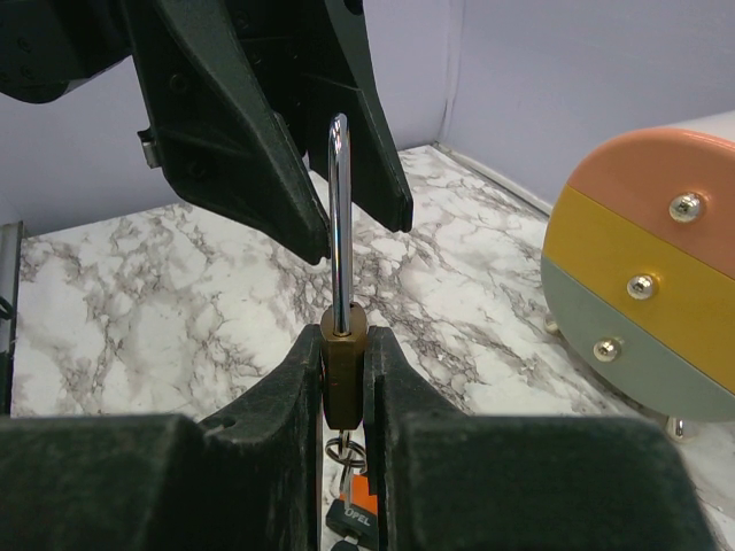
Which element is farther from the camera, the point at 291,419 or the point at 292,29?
the point at 292,29

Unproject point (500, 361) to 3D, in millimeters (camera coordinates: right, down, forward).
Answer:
(138, 88, 478)

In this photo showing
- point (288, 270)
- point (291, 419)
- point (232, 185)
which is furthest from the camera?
point (288, 270)

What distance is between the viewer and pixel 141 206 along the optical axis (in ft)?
2.404

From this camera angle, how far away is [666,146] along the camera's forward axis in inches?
12.87

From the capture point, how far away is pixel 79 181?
669 millimetres

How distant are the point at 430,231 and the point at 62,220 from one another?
22.18 inches

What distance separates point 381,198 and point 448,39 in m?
0.793

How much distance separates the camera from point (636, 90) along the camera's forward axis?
552 mm

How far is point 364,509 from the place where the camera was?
1.101 ft

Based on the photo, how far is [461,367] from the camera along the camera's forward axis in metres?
0.470

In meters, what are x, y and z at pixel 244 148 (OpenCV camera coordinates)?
(-0.038, -0.039, 0.137)

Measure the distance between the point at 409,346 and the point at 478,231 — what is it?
254 mm

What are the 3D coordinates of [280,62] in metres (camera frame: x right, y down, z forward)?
(-0.034, -0.082, 0.172)

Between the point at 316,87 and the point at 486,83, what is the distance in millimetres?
706

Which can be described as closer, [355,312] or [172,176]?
[355,312]

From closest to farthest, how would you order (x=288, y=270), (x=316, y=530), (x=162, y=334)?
(x=316, y=530)
(x=162, y=334)
(x=288, y=270)

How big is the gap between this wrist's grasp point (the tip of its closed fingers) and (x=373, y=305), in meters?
0.391

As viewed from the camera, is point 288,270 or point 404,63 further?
point 404,63

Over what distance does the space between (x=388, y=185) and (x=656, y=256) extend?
30.6cm

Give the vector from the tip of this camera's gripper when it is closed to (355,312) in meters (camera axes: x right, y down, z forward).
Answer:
(0.003, -0.009, -0.026)

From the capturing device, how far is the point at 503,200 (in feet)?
2.419

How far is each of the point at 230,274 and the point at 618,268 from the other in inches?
17.31

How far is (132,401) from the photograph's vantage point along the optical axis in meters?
0.433

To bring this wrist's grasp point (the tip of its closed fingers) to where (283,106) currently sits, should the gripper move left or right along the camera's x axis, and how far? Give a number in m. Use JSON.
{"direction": "left", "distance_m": 0.028}

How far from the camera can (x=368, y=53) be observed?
15.2 centimetres

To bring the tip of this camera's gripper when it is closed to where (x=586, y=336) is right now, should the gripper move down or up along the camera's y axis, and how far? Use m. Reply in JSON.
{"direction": "down", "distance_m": 0.040}
